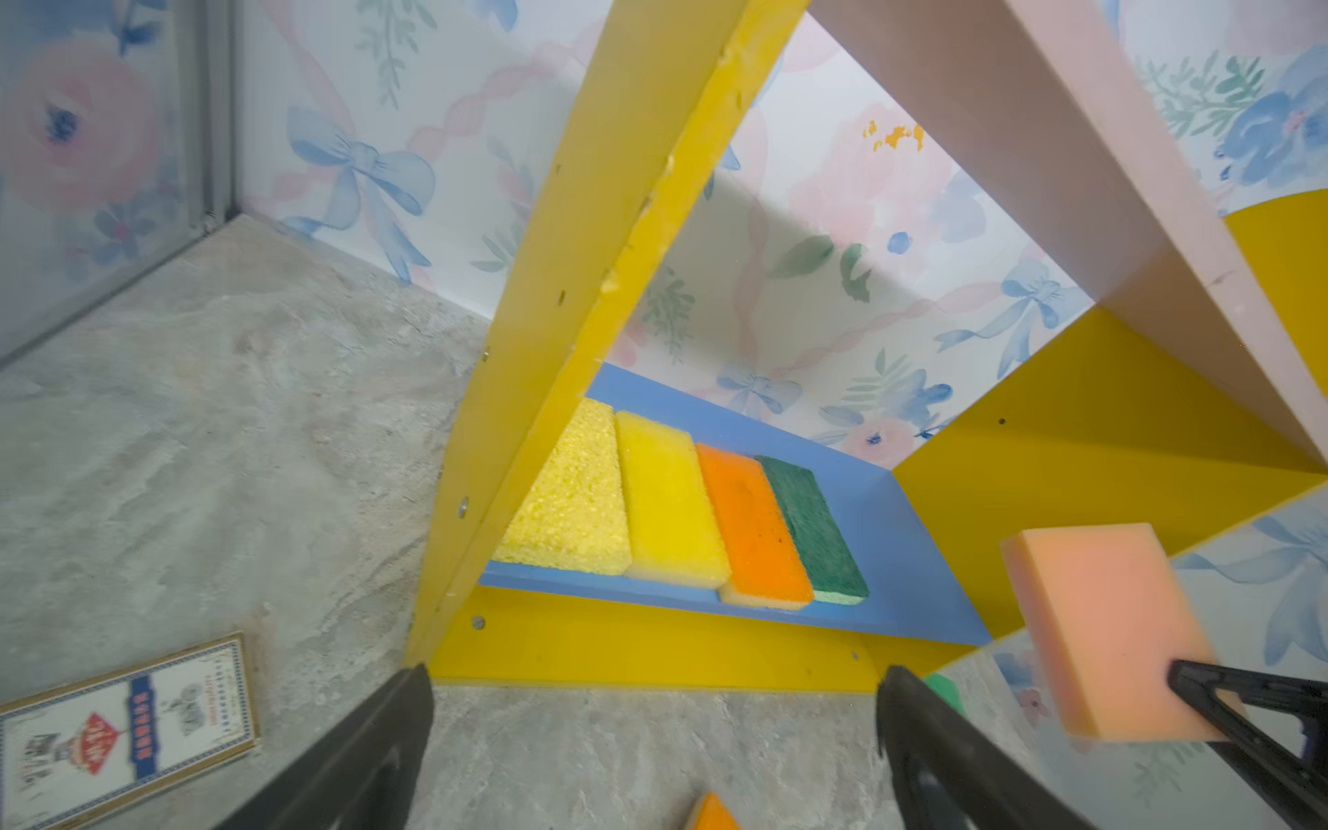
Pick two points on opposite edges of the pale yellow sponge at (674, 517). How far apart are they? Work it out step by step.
Actual size ≈ 11.2 cm
Endpoints: (669, 426), (679, 584)
Apparent size = √((679 − 669)² + (584 − 426)²) = 158 px
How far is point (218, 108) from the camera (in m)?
0.445
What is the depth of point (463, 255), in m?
0.572
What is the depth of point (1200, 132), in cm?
53.3
